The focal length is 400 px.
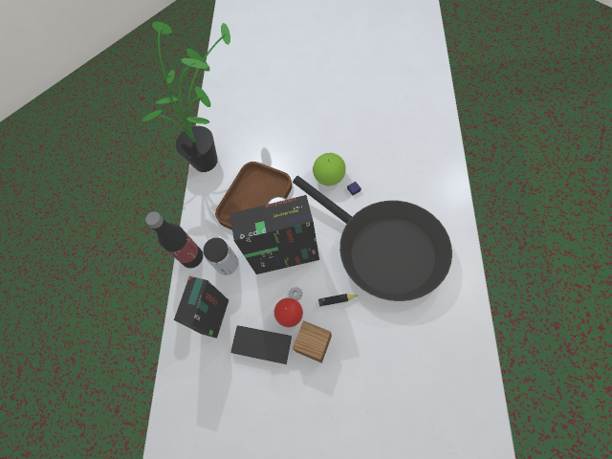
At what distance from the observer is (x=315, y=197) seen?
0.961 meters

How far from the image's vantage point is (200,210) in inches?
40.98

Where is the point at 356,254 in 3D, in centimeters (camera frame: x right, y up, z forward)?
(11.6, -6.0, 95.1)

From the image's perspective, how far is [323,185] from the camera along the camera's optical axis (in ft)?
3.410

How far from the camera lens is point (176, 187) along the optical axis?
6.860 feet

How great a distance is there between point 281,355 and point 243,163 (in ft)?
1.716

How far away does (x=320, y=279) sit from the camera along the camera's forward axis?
93.8 centimetres

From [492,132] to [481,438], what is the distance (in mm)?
1644

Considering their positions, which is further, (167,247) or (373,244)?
(373,244)

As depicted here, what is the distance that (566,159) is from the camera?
1.959 m

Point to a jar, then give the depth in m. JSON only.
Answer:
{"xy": [221, 256], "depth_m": 0.865}

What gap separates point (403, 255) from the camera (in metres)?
0.941

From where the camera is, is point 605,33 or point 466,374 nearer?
point 466,374

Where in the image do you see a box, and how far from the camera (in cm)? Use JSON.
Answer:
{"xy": [261, 344], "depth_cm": 86.8}

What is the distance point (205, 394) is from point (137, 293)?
3.866ft

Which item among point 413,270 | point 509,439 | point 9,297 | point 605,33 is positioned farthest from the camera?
point 605,33

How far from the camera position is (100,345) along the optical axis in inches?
69.91

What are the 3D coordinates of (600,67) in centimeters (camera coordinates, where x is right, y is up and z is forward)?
(146.8, 81.5, 215.0)

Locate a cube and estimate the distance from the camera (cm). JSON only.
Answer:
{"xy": [312, 341], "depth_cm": 82.2}

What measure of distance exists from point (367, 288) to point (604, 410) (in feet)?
4.103
